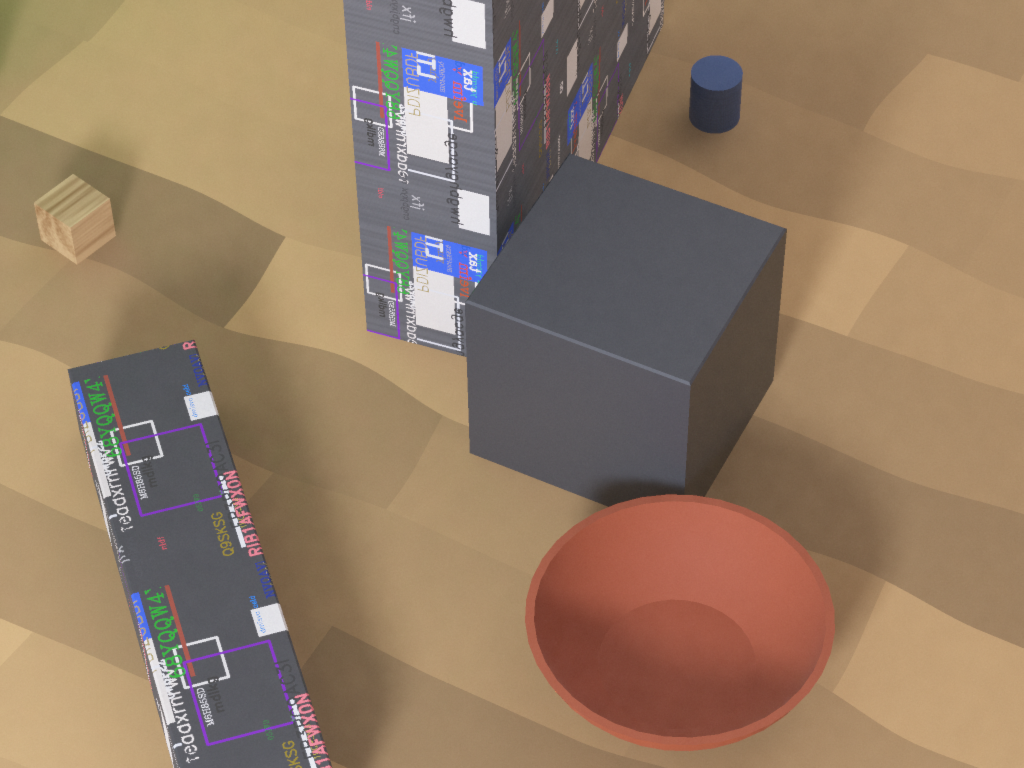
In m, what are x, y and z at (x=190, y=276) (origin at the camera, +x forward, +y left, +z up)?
(1.096, 0.123, 0.041)

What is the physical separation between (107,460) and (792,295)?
271 millimetres

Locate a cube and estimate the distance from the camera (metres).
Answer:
[75, 219], 1.088 metres

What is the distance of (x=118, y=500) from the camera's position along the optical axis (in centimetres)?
97.8

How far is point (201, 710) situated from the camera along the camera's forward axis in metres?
0.92

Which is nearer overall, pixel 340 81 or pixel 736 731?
pixel 736 731

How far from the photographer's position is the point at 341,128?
114.8 centimetres

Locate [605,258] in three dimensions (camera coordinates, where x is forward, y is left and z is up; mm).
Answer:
(987, -32, 43)

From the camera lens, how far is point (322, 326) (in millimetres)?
1078

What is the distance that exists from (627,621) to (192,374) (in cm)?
17.8

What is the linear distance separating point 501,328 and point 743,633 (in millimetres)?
133

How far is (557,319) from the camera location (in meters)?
0.97

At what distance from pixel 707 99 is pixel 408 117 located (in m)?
0.19

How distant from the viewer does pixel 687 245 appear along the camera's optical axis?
3.250 feet

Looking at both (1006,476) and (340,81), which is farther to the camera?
(340,81)

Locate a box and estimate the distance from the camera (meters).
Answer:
(622,337), 0.963 meters

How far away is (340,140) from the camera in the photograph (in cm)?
114.4

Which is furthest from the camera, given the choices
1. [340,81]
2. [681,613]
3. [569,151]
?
[340,81]

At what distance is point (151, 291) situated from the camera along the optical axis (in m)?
1.09
